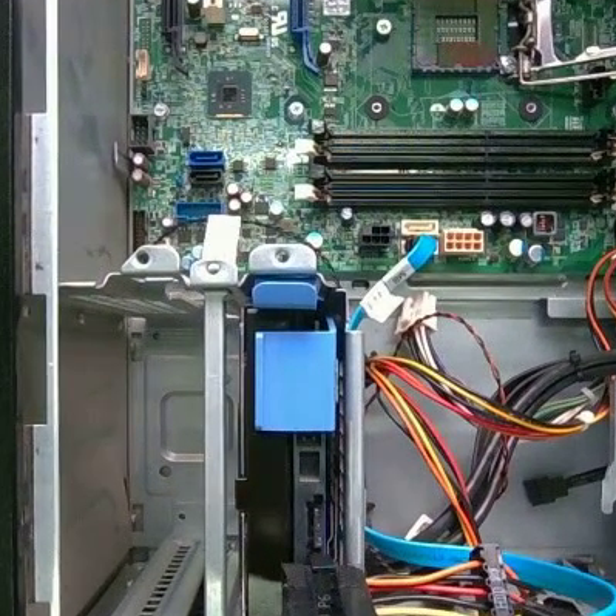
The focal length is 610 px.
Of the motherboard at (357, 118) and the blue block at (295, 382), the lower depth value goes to the blue block.
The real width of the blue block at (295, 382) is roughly 21 millimeters.
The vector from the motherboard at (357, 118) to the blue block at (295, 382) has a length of 189 millimeters.
